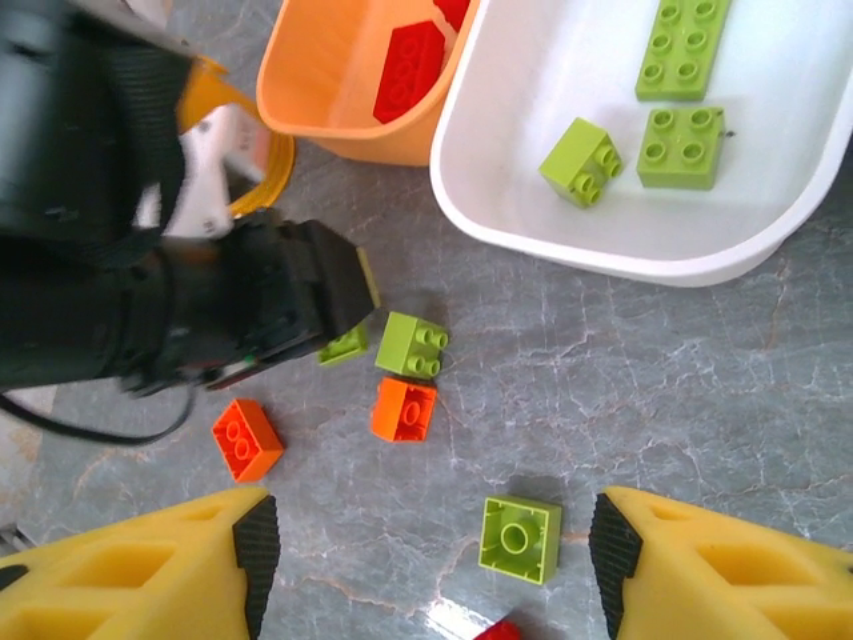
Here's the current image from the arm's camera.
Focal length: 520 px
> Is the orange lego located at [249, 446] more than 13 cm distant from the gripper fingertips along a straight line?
yep
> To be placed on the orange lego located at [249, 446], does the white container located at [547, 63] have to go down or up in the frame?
down
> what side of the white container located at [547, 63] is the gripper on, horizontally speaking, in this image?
left
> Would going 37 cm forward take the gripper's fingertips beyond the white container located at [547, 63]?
yep
